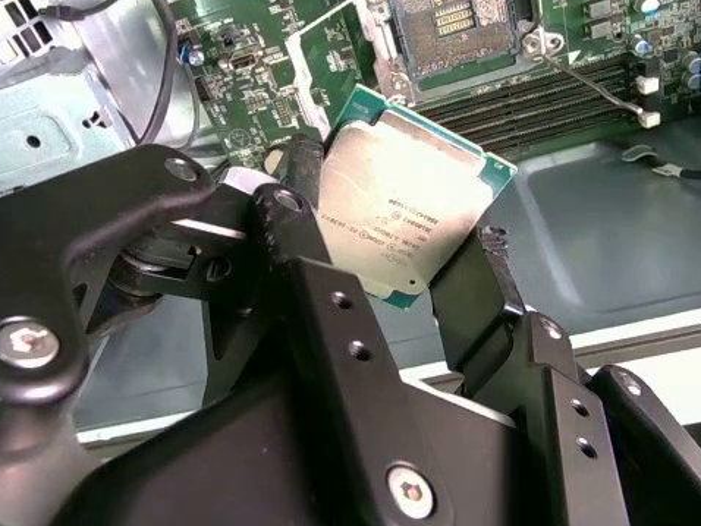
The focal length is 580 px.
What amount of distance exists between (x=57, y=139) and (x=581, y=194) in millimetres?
255

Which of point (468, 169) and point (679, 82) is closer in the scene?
point (468, 169)

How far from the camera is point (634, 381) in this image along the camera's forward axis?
11.5 centimetres

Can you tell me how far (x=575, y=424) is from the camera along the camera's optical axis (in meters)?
0.091

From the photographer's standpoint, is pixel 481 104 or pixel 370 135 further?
pixel 481 104

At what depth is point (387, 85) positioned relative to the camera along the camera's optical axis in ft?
0.991

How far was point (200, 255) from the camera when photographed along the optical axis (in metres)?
0.106

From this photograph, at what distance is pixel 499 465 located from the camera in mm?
85

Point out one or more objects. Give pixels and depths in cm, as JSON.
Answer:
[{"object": "cpu", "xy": [411, 207], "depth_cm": 14.6}, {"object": "thin locking lever", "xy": [612, 98], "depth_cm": 30.8}]

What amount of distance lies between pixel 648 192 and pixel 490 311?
202mm

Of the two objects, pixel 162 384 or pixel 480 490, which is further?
pixel 162 384

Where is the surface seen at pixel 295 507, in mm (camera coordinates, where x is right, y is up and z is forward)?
(-6, -27, 64)

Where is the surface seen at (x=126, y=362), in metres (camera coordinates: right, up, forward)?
(-0.116, -0.052, 0.303)

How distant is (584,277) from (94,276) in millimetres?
220

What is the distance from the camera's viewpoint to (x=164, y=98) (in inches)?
10.51

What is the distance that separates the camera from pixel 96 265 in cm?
8.5

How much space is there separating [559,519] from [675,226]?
23.4cm

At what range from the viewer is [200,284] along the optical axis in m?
0.108
